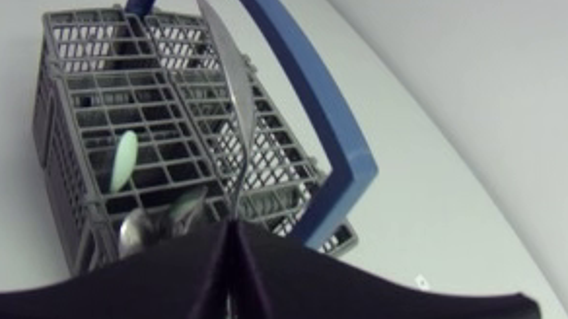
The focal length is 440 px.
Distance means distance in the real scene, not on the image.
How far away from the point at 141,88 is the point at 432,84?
0.560m

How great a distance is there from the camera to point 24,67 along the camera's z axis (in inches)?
14.55

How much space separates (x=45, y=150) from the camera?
0.982 ft

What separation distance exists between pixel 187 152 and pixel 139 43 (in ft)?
0.309

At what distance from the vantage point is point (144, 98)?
0.263 meters

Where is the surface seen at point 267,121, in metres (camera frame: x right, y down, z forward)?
(-0.011, -0.026, 0.306)

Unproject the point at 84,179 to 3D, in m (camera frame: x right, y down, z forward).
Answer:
(-0.099, 0.012, 0.206)

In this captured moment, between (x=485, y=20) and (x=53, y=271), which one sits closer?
(x=53, y=271)

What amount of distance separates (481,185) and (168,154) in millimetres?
552

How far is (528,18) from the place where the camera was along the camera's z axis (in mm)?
557

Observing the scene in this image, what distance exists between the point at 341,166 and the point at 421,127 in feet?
1.751

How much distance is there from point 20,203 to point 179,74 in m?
0.160

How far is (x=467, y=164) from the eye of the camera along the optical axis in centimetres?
67.6

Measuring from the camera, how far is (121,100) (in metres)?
0.250

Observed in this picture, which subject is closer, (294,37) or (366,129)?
(294,37)

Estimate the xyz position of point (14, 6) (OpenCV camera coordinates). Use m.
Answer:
(-0.301, -0.167, 0.408)

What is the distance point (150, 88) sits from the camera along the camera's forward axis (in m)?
0.264

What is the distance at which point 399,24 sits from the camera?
722 mm

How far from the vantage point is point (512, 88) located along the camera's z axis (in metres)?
0.601

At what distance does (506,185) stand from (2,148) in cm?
66.6

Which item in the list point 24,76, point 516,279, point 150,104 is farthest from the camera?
point 516,279

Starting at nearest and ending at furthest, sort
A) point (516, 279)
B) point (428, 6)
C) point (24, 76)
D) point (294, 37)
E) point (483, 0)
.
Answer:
point (294, 37), point (24, 76), point (516, 279), point (483, 0), point (428, 6)

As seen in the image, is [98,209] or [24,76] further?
[24,76]
